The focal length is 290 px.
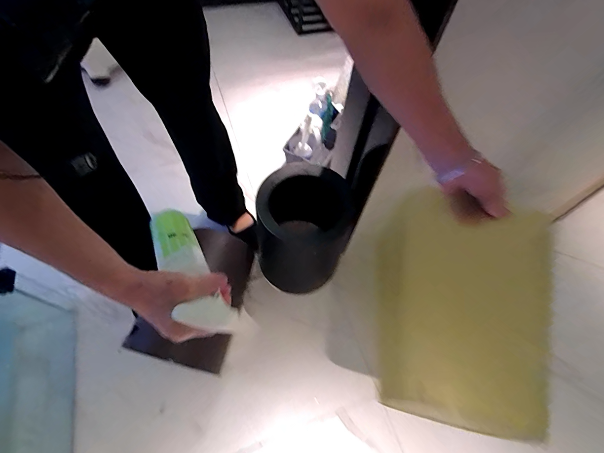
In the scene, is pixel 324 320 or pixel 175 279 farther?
pixel 324 320

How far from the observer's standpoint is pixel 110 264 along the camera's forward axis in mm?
319

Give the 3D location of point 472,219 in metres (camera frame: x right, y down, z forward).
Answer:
(0.269, -0.011, 0.465)

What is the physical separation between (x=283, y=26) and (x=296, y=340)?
1639mm

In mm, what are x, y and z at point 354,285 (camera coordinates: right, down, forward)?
(168, 189, 945)

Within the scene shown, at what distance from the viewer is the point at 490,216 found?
0.446m

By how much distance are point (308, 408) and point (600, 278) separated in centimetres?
116.7

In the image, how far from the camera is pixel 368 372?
0.839 meters

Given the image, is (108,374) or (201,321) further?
(108,374)

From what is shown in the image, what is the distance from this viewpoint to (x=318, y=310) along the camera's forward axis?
0.926 metres

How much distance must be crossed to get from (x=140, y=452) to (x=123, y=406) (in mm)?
126

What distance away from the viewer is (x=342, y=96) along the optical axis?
1193 mm

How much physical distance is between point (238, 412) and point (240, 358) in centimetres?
13.0

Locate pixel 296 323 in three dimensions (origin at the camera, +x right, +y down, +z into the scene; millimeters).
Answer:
(-17, 300, 907)

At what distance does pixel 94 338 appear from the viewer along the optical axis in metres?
0.851

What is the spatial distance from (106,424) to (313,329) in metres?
0.599

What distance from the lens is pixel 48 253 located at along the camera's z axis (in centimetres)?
29.9

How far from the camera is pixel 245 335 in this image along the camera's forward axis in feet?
2.872

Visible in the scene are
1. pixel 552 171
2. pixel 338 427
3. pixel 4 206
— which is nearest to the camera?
pixel 4 206

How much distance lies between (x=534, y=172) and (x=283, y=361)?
1.073m

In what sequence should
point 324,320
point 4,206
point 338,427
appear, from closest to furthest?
point 4,206
point 338,427
point 324,320

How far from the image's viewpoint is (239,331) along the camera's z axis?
2.877 feet

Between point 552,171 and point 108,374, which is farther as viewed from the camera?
point 552,171
